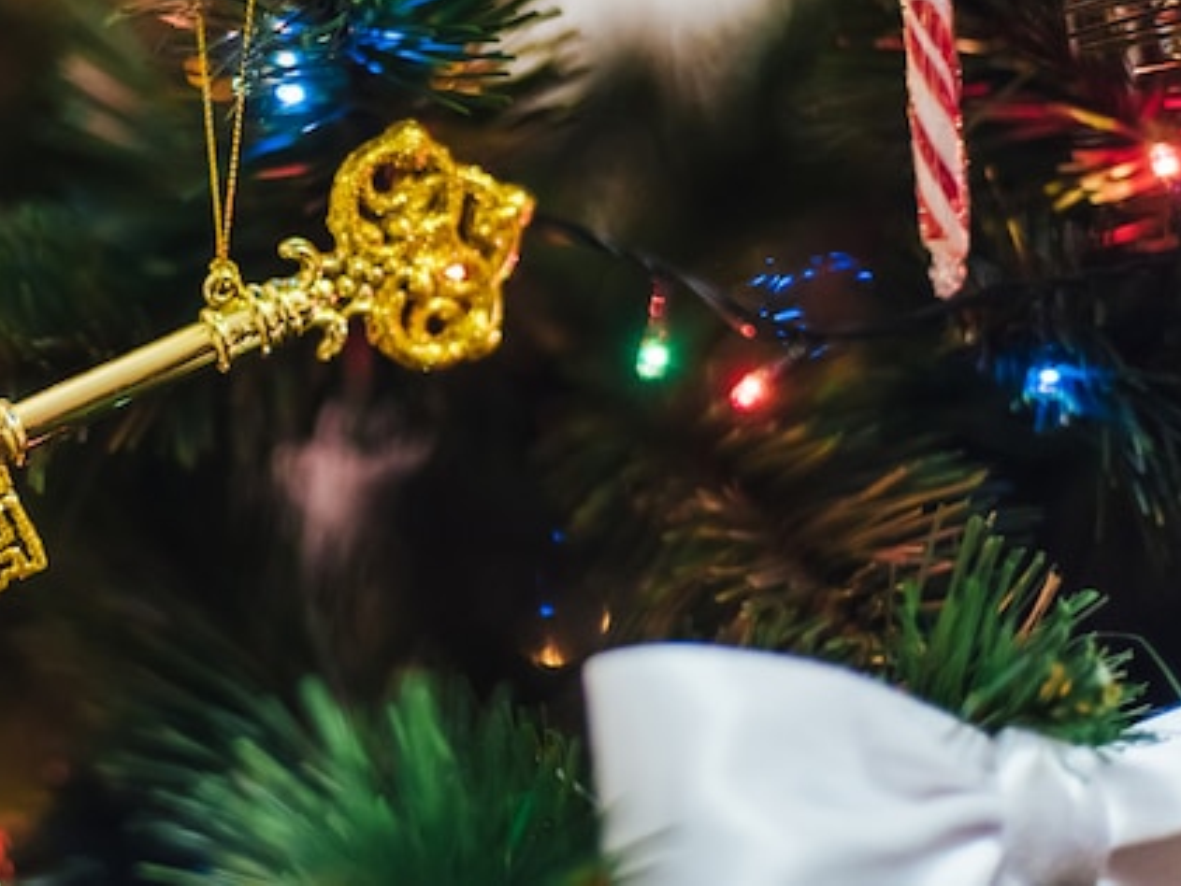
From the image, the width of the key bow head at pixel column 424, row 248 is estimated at 4 cm.
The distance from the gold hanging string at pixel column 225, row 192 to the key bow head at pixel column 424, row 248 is 4 cm.
